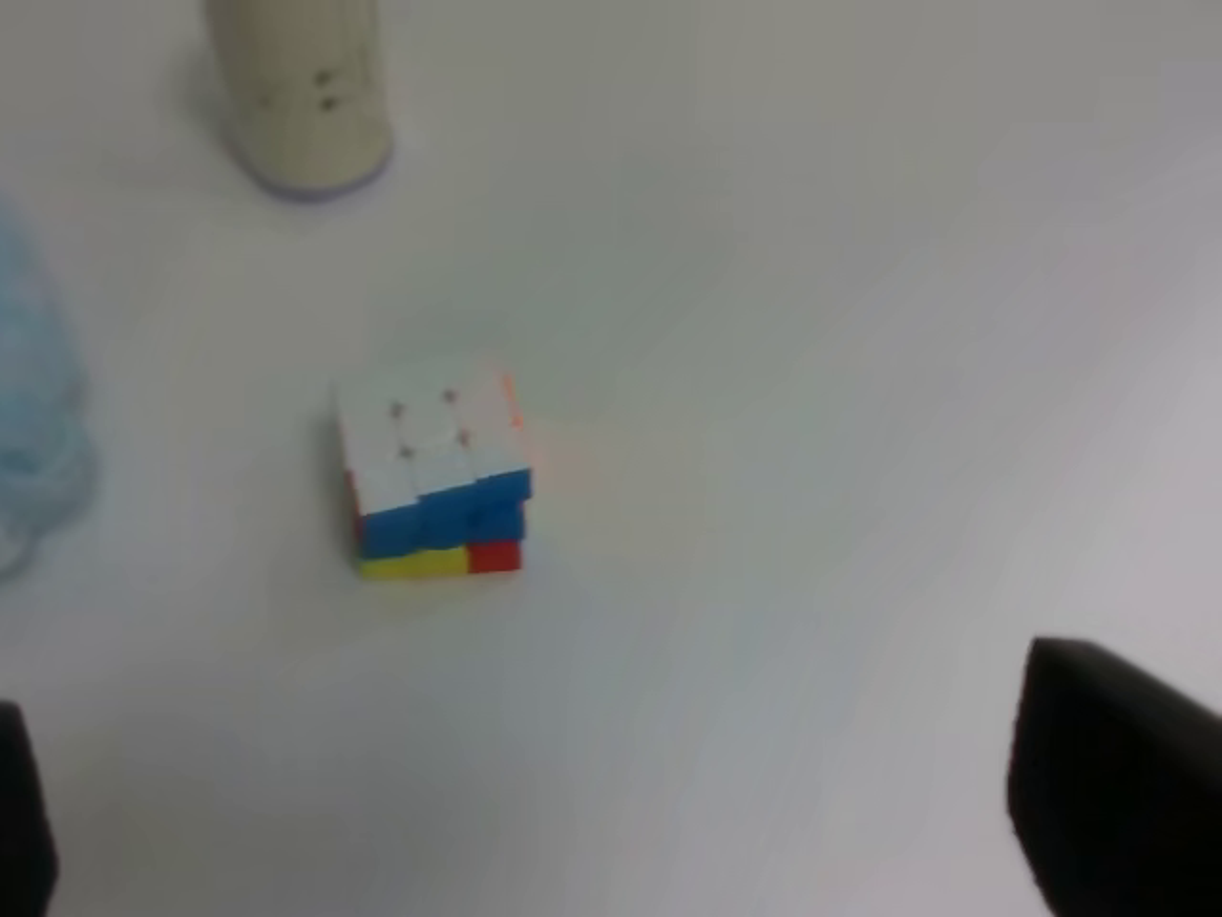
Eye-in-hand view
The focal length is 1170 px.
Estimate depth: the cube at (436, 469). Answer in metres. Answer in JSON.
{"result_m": 0.407}
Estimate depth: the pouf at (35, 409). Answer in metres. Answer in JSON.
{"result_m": 0.435}
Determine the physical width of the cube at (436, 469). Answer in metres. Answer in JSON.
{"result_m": 0.061}
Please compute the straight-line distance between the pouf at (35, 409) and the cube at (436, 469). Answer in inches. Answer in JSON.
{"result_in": 6.1}
